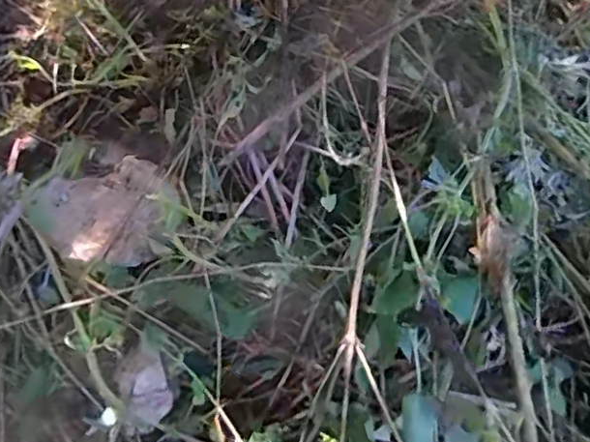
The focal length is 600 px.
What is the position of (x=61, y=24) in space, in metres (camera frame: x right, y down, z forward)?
(-0.245, -0.205, 0.593)

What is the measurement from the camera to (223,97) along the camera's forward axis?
50.7cm

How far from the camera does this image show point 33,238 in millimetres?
520

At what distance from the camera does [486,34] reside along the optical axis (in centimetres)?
56.5

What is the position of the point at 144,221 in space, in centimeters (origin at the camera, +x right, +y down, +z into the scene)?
(-13.4, -0.1, 52.9)

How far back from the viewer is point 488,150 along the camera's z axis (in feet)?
1.691

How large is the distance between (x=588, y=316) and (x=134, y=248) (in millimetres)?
396

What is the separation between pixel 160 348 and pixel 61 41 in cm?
33.1

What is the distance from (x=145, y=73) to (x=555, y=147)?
39.2 cm

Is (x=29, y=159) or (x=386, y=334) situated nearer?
(x=386, y=334)

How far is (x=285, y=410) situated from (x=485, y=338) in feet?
0.609

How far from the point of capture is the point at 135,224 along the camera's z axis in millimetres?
523

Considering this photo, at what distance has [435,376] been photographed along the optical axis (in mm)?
498

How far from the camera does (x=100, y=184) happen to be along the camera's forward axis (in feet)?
1.820

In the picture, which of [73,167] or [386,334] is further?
[73,167]

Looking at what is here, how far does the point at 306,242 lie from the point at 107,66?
0.272 meters

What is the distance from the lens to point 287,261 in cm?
51.1

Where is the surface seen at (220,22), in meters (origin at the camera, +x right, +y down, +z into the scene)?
(-0.070, -0.184, 0.534)

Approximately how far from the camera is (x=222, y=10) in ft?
1.702

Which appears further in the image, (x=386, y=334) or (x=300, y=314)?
(x=300, y=314)

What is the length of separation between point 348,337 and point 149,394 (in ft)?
0.632
